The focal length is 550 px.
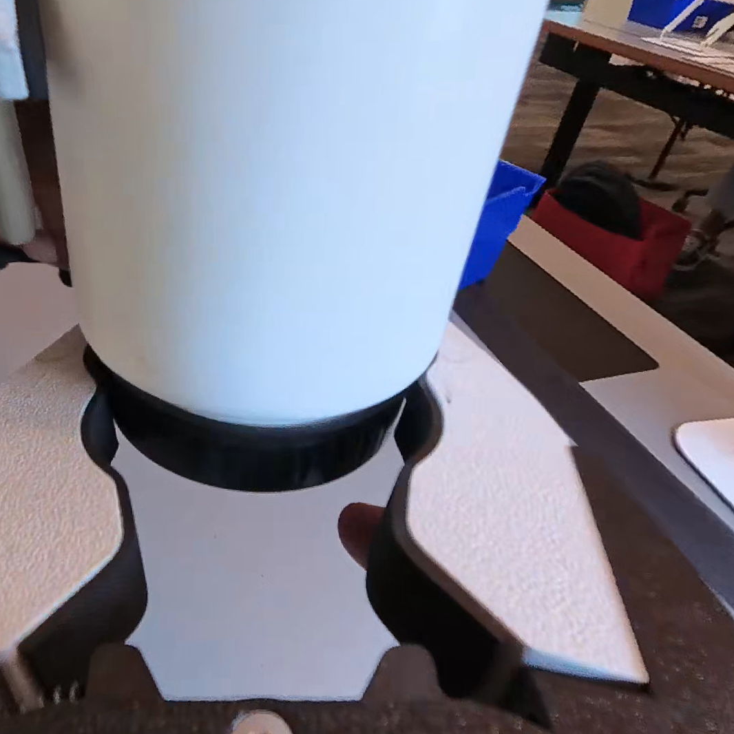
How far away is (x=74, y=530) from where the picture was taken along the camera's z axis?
0.224 ft

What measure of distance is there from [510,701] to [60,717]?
4.8 centimetres

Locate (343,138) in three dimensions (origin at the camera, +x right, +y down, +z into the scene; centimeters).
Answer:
(-0.3, -2.6, 6.3)

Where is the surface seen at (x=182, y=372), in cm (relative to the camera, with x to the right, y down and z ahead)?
(-2.8, 0.1, 8.0)

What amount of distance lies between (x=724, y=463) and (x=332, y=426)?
42.1 centimetres

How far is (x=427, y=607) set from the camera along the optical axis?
71 millimetres

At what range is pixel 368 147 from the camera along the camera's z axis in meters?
0.06

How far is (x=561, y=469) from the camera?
91 mm

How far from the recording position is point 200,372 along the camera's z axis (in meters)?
0.08

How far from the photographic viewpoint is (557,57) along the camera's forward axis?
2.08m

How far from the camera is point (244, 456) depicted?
0.09 meters

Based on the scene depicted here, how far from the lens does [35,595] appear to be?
60 mm

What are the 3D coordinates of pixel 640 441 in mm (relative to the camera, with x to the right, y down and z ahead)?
(186, 52, 439)

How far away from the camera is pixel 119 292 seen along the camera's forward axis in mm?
75
